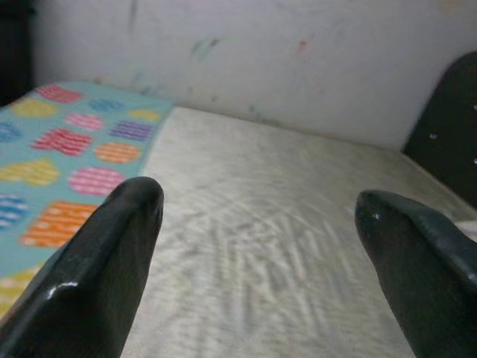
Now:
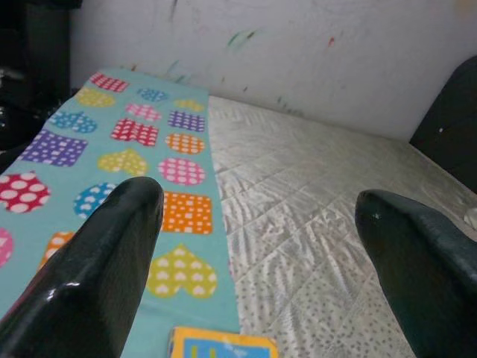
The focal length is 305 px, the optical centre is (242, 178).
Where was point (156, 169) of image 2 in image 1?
[65, 179]
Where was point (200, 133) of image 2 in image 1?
[141, 143]
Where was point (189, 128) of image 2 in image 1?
[131, 137]
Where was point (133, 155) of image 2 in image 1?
[46, 164]
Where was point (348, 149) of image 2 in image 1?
[321, 158]
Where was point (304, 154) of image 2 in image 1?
[262, 164]
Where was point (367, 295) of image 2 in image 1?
[271, 328]
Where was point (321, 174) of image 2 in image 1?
[274, 185]
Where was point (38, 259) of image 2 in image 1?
out of view
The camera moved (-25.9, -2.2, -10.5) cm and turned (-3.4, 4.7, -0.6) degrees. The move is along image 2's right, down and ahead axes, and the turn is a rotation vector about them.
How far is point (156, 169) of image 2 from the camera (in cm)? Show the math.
Match in image 1: (65, 179)
Lens distortion: small
Corrected for the turn = (65, 179) rotated by (3.4, -4.7, 0.6) degrees = (30, 158)
Shift in x = 30 - 156 = -126 px
Pixels from centre = 30 - 242 = -212 px
Depth = (focal length * move right - pixels from centre * move ahead) / shift = (305 * (-25.9) - (-212) * (-10.5)) / (-126) = (-7899.5 - 2226) / (-126) = -10125.5 / (-126) = 80.4 cm
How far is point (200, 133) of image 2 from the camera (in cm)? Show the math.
Match in image 1: (141, 143)
Lens distortion: small
Corrected for the turn = (141, 143) rotated by (3.4, -4.7, 0.6) degrees = (112, 122)
Shift in x = 112 - 200 = -88 px
Pixels from centre = 112 - 242 = -130 px
Depth = (focal length * move right - pixels from centre * move ahead) / shift = (305 * (-25.9) - (-130) * (-10.5)) / (-88) = (-7899.5 - 1365) / (-88) = -9264.5 / (-88) = 105.3 cm
